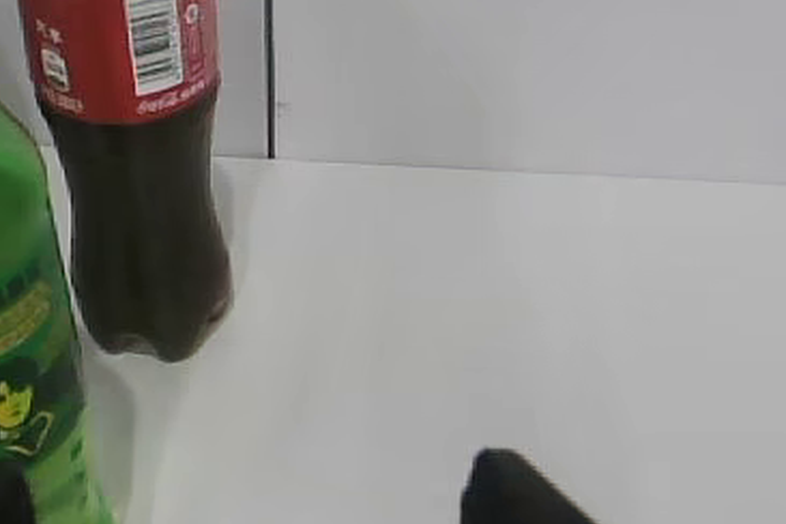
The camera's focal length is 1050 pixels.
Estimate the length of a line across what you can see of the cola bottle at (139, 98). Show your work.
Physical size ≈ 5.9 cm
Opposite edges: (43, 111), (218, 89)
Size in the image = √((218 − 43)² + (111 − 89)²) = 176 px
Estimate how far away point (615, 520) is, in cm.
33.3
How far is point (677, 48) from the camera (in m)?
0.447
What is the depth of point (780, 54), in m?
0.441
